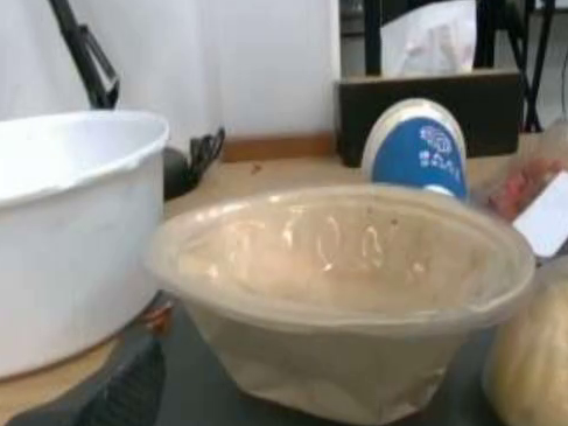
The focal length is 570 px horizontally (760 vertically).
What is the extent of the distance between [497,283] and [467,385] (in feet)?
0.209

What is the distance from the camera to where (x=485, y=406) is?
27.6cm

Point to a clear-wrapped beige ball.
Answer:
(552,361)

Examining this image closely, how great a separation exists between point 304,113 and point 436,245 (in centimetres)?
46.6

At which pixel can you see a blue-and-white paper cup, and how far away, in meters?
[420,151], 0.417 meters

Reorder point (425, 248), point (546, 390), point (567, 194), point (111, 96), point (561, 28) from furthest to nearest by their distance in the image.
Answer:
point (561, 28), point (111, 96), point (567, 194), point (425, 248), point (546, 390)

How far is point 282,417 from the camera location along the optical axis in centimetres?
28.9

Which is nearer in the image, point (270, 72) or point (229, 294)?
point (229, 294)

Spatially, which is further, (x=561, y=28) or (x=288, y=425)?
(x=561, y=28)

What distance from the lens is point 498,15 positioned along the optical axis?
6.725 feet

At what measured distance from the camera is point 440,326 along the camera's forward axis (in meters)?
0.208

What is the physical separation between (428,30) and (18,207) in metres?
0.537

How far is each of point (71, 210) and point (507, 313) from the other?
244 millimetres

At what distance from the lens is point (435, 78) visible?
66.7cm

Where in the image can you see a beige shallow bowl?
(338, 293)

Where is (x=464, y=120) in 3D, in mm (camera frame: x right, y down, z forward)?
(221, -84, 683)

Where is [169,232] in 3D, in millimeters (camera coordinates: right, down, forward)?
(-64, 9, 334)

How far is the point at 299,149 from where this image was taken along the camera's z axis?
0.760 metres

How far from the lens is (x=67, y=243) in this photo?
346 millimetres

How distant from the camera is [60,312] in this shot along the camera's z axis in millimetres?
357
